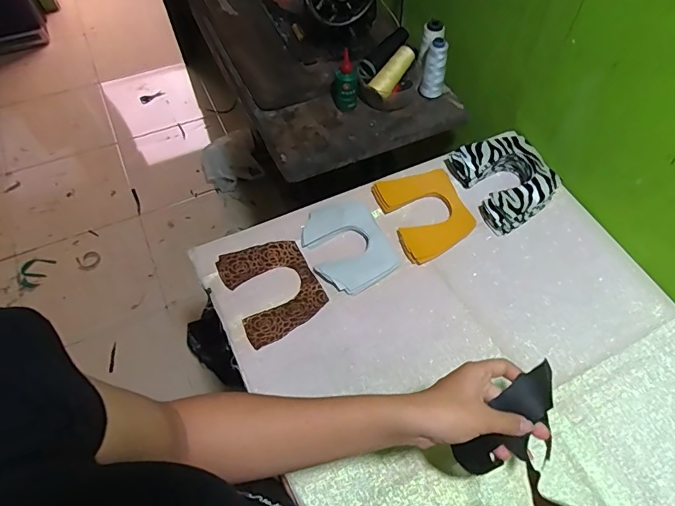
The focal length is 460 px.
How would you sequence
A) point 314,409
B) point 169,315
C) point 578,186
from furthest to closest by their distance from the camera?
point 169,315, point 578,186, point 314,409

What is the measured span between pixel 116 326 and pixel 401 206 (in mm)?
1193

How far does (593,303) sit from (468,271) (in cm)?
19.1

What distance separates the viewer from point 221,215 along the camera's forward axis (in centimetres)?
174.7

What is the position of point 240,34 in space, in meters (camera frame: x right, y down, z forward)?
(-0.219, -0.500, 1.076)

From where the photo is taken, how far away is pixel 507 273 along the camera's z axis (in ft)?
2.29

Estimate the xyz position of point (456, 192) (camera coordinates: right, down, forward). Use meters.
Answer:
(0.199, -0.101, 0.760)

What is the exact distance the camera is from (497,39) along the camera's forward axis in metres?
0.83

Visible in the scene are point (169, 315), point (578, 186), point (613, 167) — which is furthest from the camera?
point (169, 315)

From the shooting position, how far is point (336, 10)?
0.88 m

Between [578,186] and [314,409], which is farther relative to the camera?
[578,186]

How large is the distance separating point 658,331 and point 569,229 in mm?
203

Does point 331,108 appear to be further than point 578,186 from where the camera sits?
Yes

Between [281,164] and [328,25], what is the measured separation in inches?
11.53

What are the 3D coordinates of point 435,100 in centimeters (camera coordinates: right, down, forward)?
(19.9, -30.9, 92.7)

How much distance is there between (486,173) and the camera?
798mm

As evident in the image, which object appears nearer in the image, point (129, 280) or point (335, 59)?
point (335, 59)

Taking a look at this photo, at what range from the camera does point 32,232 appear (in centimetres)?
180.7

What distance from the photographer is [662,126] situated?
58.7 centimetres

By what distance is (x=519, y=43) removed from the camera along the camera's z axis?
784 millimetres

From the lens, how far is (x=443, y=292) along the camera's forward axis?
68.2cm

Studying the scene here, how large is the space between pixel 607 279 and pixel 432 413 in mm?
472

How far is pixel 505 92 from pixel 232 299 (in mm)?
604
